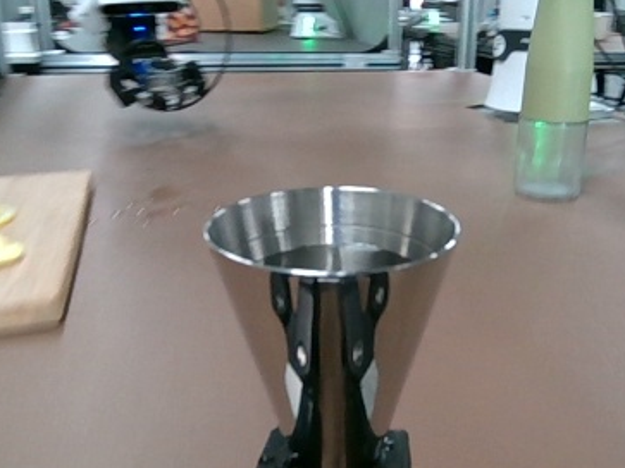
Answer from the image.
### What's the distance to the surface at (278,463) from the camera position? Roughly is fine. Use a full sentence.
In camera coordinates, the surface at (278,463) has a depth of 0.14 metres.

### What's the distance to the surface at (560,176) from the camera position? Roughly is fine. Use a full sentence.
In camera coordinates, the surface at (560,176) has a depth of 0.67 metres.

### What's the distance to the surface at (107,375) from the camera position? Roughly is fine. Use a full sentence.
In camera coordinates, the surface at (107,375) has a depth of 0.39 metres.

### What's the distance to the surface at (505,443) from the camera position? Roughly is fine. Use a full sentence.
In camera coordinates, the surface at (505,443) has a depth of 0.32 metres.

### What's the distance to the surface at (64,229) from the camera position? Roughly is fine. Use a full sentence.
In camera coordinates, the surface at (64,229) has a depth of 0.56 metres.

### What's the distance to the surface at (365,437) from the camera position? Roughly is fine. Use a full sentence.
In camera coordinates, the surface at (365,437) has a depth of 0.13 metres.

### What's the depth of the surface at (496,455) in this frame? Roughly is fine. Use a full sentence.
The depth of the surface at (496,455) is 0.31 metres.

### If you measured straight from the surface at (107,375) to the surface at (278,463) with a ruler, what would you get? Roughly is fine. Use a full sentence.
Between the surface at (107,375) and the surface at (278,463), the distance is 0.26 metres.

